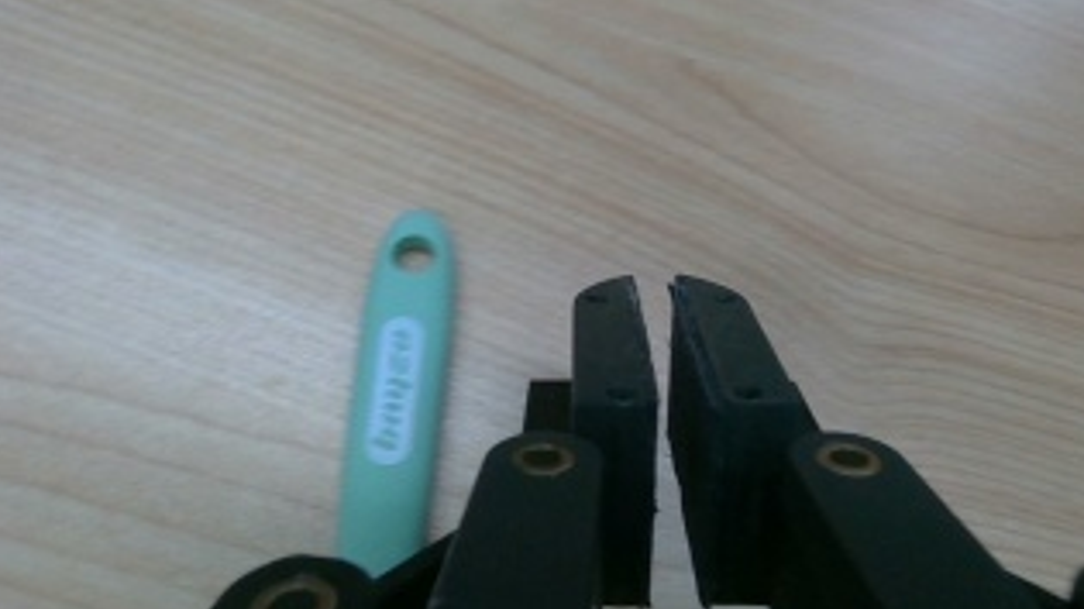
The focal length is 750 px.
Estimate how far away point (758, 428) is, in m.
0.075
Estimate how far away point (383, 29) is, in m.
0.153
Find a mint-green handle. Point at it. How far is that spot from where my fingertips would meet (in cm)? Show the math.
Where the fingertips would meet: pixel (649, 335), depth: about 11.2 cm
Mint-green handle: pixel (390, 445), depth: about 12.1 cm
Ahead = object depth - fingertip depth = 12.1 - 11.2 = 0.9 cm
Right of the fingertips: about -4.1 cm
Down from the fingertips: about 1.8 cm
Straight-line distance = sqrt(ahead^2 + right^2 + down^2) = sqrt(0.9^2 + (-4.1)^2 + 1.8^2) = 4.6 cm
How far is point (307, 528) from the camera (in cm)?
12.1
